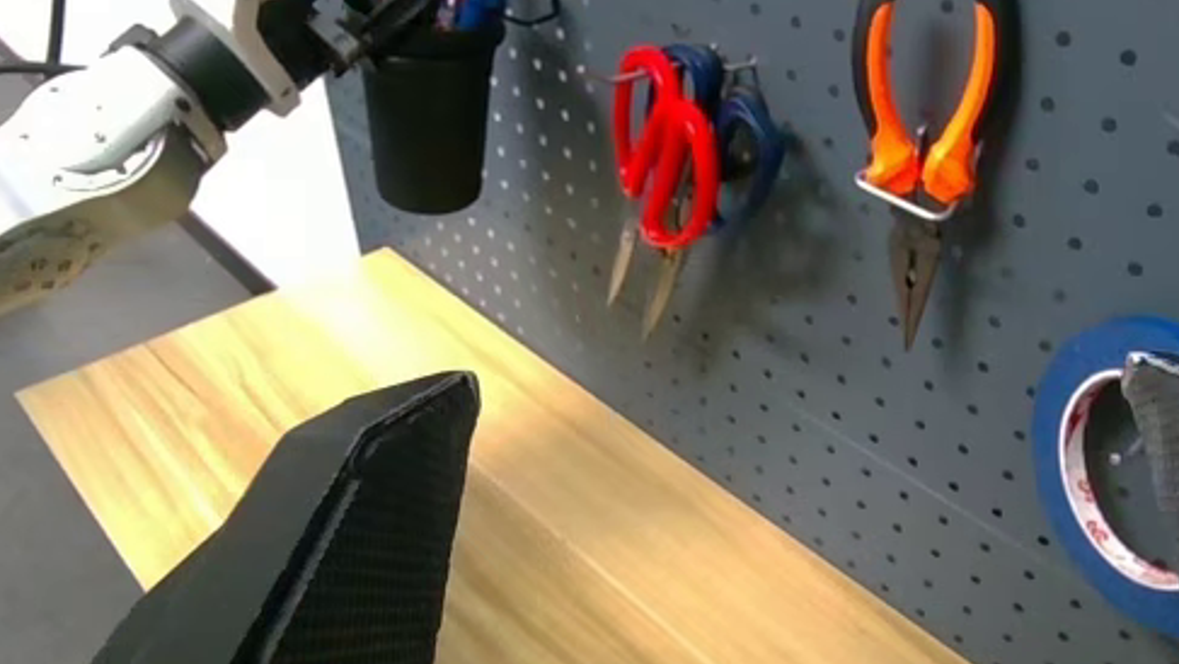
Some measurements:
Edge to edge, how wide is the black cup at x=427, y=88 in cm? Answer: Around 6.1 centimetres.
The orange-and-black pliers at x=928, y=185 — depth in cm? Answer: Around 37.1 centimetres.
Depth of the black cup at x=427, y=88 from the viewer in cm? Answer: Around 48.9 centimetres.
